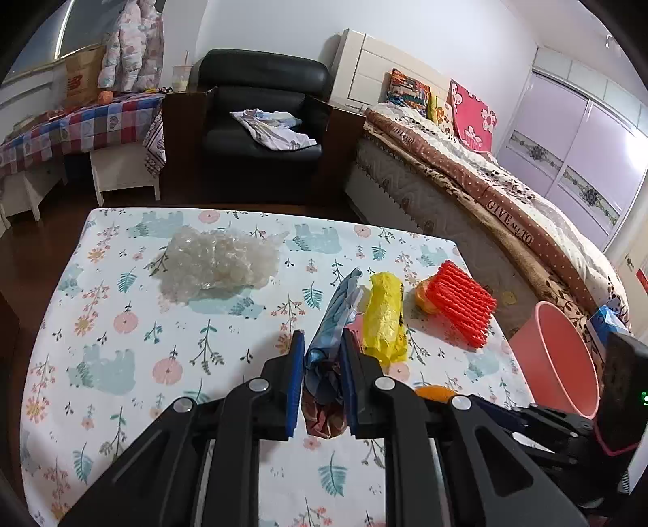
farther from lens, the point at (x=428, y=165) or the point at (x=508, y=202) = the point at (x=428, y=165)
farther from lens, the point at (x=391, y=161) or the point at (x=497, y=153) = the point at (x=497, y=153)
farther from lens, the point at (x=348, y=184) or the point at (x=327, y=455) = the point at (x=348, y=184)
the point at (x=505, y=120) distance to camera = 75 inches
